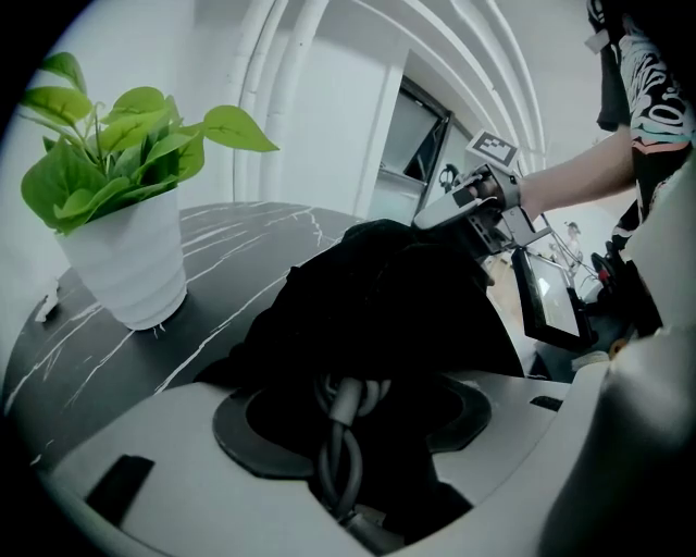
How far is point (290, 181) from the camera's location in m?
0.690

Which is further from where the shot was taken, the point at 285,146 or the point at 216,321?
the point at 285,146

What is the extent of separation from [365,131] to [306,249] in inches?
37.98

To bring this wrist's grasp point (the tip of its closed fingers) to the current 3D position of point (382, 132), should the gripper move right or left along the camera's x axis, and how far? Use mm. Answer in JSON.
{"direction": "right", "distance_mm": 179}

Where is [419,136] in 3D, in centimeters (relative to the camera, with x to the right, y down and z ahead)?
(68.5, -143.8, 129.3)

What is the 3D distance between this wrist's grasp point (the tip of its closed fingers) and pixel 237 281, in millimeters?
149

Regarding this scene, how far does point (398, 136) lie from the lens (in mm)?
1250

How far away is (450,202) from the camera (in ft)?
0.557

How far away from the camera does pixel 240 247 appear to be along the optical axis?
0.212 meters

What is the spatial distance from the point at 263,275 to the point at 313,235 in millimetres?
147

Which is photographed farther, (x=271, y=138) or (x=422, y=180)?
(x=422, y=180)

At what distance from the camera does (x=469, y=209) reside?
0.531ft

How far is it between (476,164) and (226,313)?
319mm

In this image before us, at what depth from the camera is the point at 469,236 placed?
0.192m

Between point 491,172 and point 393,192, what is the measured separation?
1543 millimetres

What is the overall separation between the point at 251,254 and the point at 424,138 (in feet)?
6.568

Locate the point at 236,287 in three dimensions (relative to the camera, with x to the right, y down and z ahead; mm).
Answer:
(-119, 10, 150)

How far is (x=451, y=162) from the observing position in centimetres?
130.7

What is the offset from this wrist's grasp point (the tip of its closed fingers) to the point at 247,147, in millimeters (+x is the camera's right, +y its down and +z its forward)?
(-121, -195, 23)

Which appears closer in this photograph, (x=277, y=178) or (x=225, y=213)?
(x=225, y=213)

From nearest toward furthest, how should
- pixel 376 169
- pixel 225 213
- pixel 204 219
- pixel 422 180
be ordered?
pixel 204 219
pixel 225 213
pixel 376 169
pixel 422 180

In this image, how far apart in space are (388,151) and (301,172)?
112.4cm

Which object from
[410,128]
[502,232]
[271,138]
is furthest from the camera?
[410,128]

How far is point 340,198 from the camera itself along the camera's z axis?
0.947 m

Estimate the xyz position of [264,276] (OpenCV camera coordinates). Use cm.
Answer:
(-9.9, -0.2, 17.5)

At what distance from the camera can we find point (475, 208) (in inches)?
6.35
